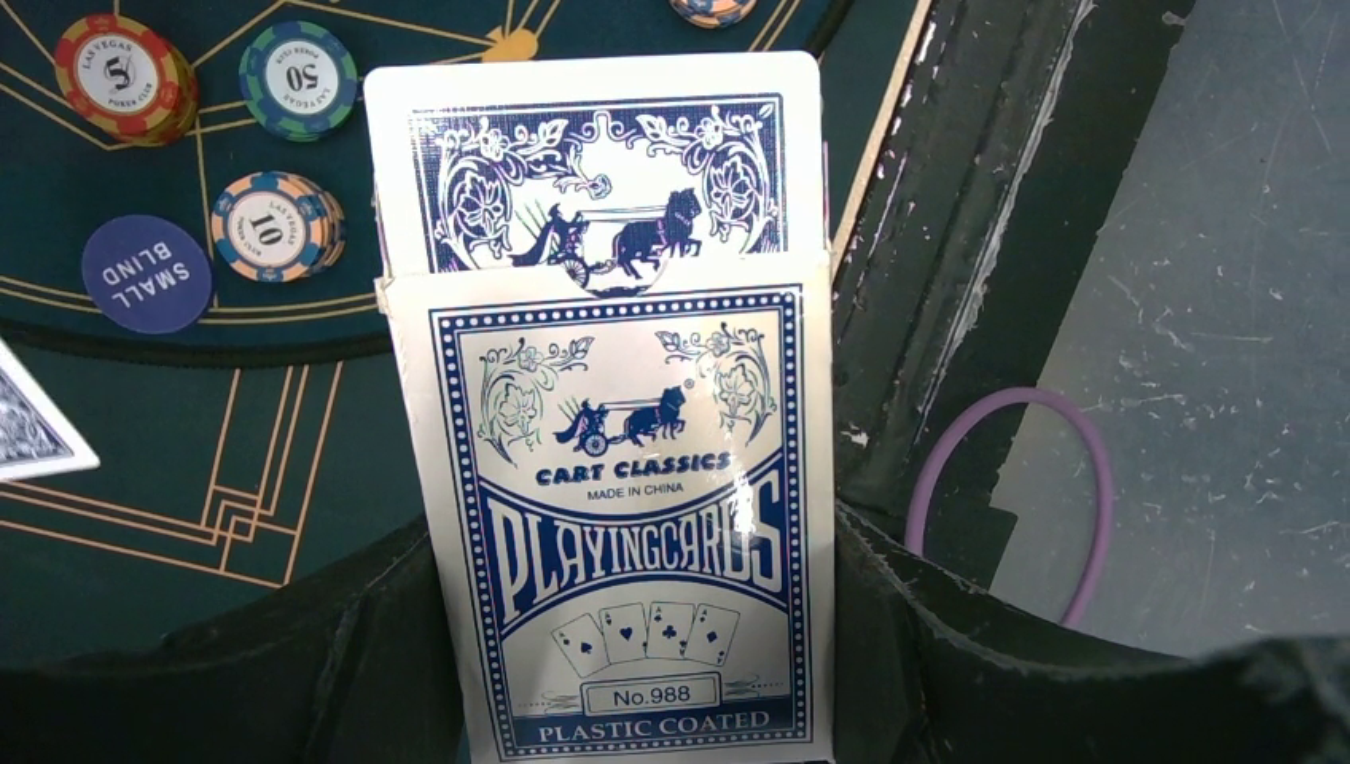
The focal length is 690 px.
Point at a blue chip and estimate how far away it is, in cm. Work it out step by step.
Position in the image: (147, 266)
Edges: (147, 215), (147, 333)
Size in the image = 333 - 215 = 118 px
True size ≈ 4.7 cm
Depth = focal length · true size / size in the image = 690 · 4.7 / 118 = 27.5 cm
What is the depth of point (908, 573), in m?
0.09
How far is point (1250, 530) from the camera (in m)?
0.36
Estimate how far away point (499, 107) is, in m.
0.09
